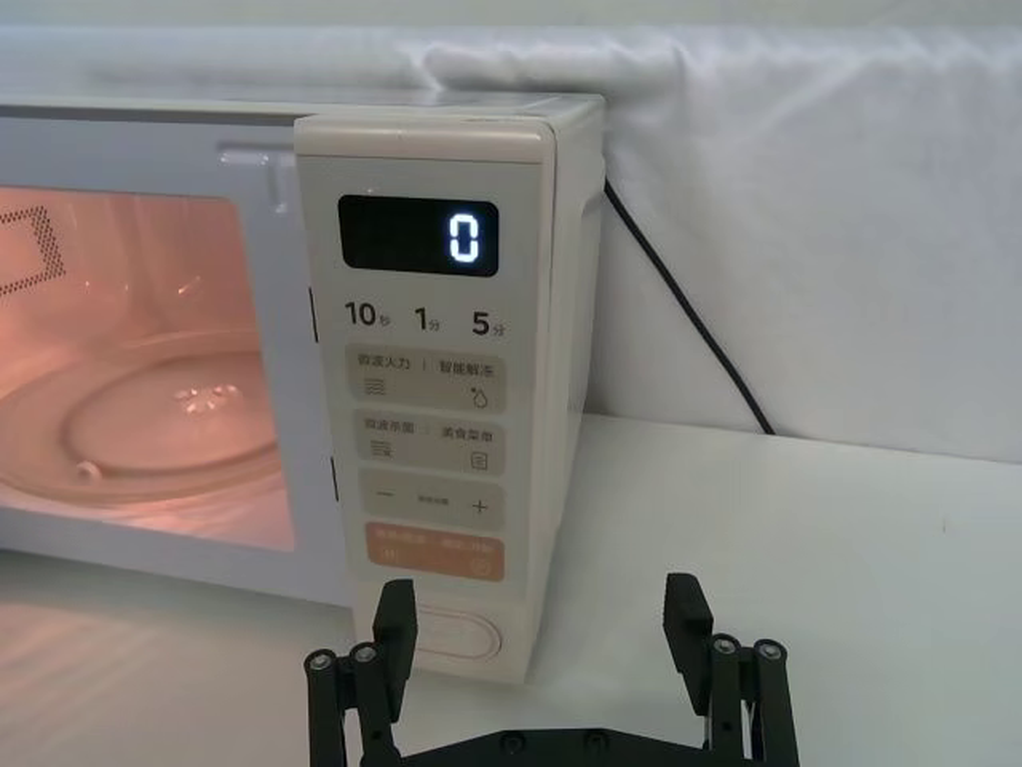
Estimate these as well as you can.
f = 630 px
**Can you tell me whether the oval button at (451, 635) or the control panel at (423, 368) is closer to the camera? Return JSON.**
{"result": "control panel"}

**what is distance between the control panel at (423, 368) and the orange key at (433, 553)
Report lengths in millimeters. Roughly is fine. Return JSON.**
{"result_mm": 84}

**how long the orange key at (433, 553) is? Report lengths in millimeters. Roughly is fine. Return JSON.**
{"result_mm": 58}

